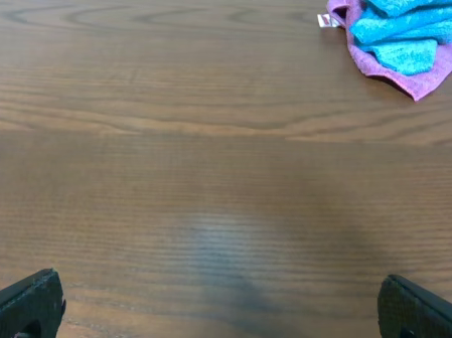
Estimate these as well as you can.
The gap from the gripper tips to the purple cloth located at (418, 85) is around 0.37 meters.
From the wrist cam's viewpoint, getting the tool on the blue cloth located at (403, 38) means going up.
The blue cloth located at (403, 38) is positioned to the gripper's right.
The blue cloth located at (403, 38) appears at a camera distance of 0.40 meters.
